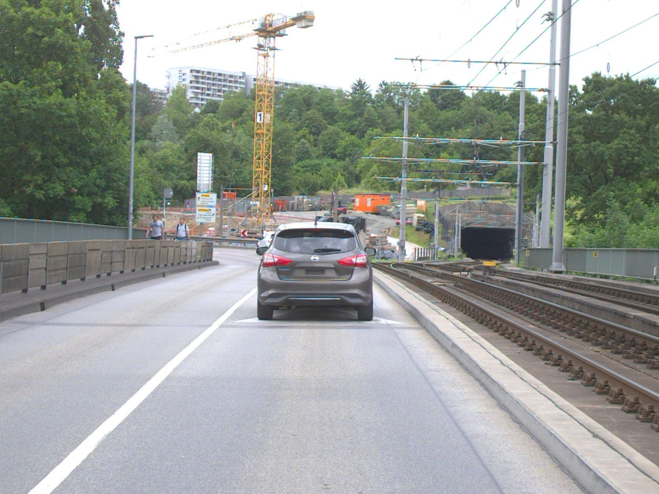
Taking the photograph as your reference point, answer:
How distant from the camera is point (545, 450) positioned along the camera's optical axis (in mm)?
9632

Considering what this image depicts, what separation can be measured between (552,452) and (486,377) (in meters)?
4.56

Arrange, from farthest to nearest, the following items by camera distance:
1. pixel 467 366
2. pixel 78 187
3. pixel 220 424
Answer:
pixel 78 187 → pixel 467 366 → pixel 220 424

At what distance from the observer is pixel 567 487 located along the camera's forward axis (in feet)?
27.8

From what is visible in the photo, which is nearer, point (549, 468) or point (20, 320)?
point (549, 468)

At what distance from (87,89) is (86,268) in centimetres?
3001

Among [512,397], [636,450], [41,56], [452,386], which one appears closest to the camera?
[636,450]

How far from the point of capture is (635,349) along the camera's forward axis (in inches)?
695

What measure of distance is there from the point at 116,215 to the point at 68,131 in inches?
146

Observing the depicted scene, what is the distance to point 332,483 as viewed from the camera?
8359 mm

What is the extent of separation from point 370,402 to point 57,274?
14.4 meters

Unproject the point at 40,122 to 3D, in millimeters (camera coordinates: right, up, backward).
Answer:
(-10881, 4677, -54651)

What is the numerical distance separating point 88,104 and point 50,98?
180 cm

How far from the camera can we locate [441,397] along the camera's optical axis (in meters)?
12.4

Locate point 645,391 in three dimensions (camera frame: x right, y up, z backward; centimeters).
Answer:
(271, -123, -1242)

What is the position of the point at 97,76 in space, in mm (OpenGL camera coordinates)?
(-9187, 6693, -57233)

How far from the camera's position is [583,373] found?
1465cm

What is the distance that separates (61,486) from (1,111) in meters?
47.7

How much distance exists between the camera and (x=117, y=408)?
37.6ft

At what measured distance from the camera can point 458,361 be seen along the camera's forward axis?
15703 millimetres

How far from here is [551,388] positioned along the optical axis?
40.2 feet

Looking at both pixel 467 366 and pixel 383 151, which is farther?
pixel 383 151

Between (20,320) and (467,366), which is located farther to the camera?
(20,320)
